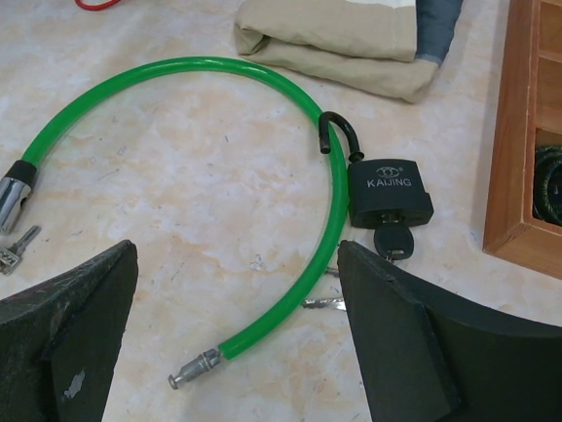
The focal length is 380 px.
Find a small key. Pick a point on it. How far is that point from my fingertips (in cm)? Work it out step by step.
Where the fingertips would meet: pixel (240, 248), depth ≈ 14.9 cm
Small key: pixel (393, 242), depth ≈ 26.4 cm
Ahead = object depth - fingertip depth = 26.4 - 14.9 = 11.5 cm
Right of the fingertips ≈ 10.3 cm
Down from the fingertips ≈ 1.2 cm
Straight-line distance = sqrt(ahead^2 + right^2 + down^2) = sqrt(11.5^2 + 10.3^2 + 1.2^2) = 15.5 cm
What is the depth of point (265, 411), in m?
0.228
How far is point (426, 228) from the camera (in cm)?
29.0
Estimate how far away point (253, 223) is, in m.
0.293
